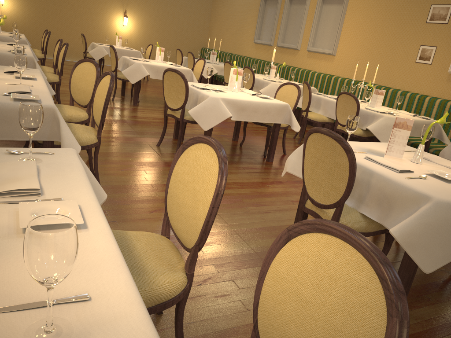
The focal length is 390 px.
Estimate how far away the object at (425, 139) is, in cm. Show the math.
Edge pixels: (432, 123), (425, 151)
Physical size ≈ 21.6 cm
Apparent size = √((432 - 425)² + (151 - 123)²) = 29 px
Distance = focal length × physical size / apparent size = 390 × 21.6 / 29 = 290.5 cm
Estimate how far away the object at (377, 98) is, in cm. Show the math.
Edge pixels: (379, 89), (374, 107)
Physical size ≈ 28.1 cm
Apparent size = √((379 - 374)² + (107 - 89)²) = 19 px
Distance = focal length × physical size / apparent size = 390 × 28.1 / 19 = 576.8 cm
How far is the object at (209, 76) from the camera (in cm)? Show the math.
Edge pixels: (209, 67), (208, 84)
Physical size ≈ 22.0 cm
Apparent size = √((209 - 208)² + (84 - 67)²) = 17 px
Distance = focal length × physical size / apparent size = 390 × 22.0 / 17 = 504.7 cm
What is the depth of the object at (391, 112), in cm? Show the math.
Edge pixels: (383, 111), (397, 112)
Physical size ≈ 20.1 cm
Apparent size = √((397 - 383)² + (112 - 111)²) = 14 px
Distance = focal length × physical size / apparent size = 390 × 20.1 / 14 = 559.9 cm
